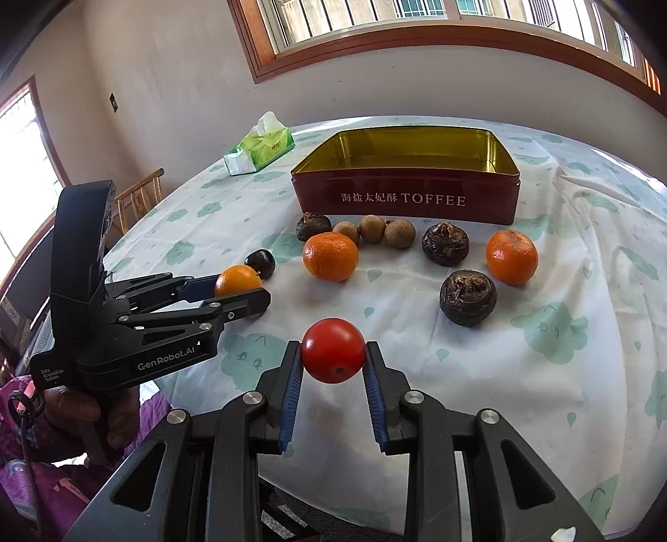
**Find which of the small glossy red tomato at (332, 350) and pixel (186, 267) lies farther from the camera.**
pixel (186, 267)

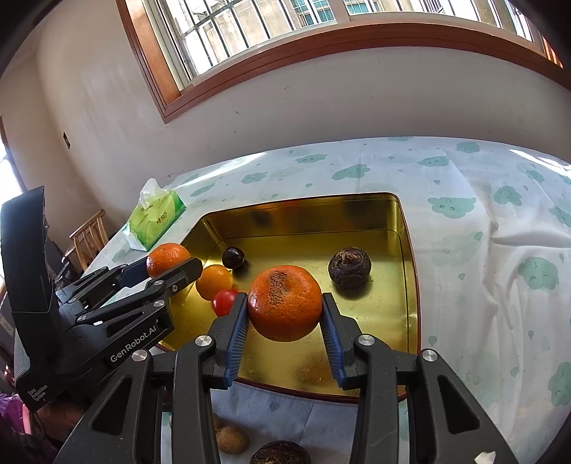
**Find which of the small dark round fruit at (233, 257) and the red tomato at (224, 302) lies farther from the camera.**
small dark round fruit

